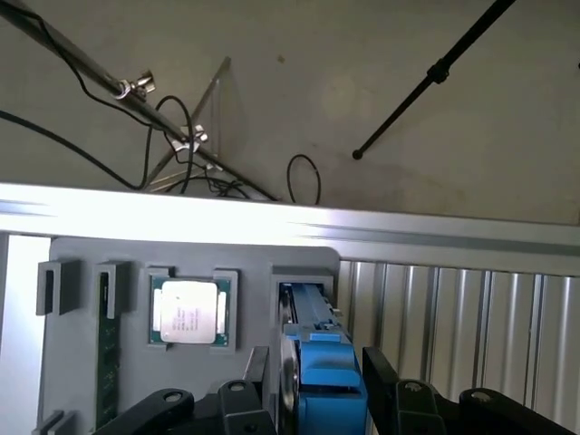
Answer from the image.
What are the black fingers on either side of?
The blue part.
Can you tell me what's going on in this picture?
A black gripper is positioned around a blue part in a grey holder that also carries computer components, with a stand, cables and a bare floor in the background.
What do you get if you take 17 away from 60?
It's 43.
I'm trying to tell which is farther from the camera, the point at (x=327, y=381) or the grey holder at (x=81, y=258).
The grey holder
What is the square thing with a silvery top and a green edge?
It is a computer processor chip.
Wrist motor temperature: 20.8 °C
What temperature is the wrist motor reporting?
The wrist motor is reporting 20.8 °C.
